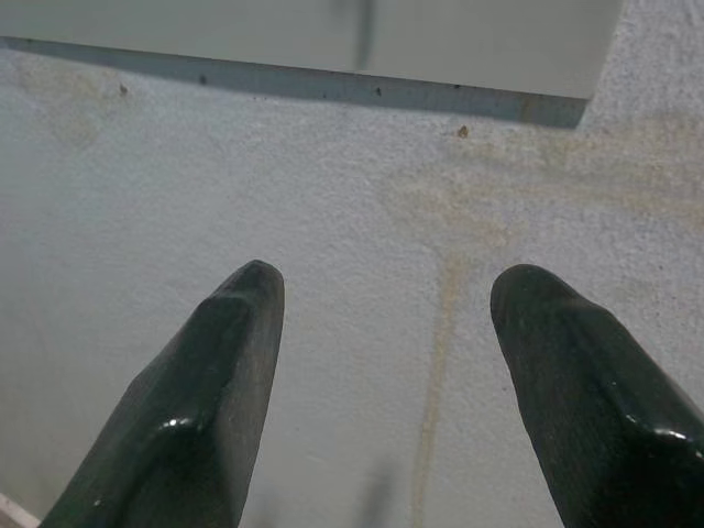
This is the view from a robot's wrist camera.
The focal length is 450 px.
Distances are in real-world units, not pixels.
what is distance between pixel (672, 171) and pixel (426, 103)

80 millimetres

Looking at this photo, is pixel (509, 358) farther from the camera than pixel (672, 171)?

no

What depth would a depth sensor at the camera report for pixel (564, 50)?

131 millimetres

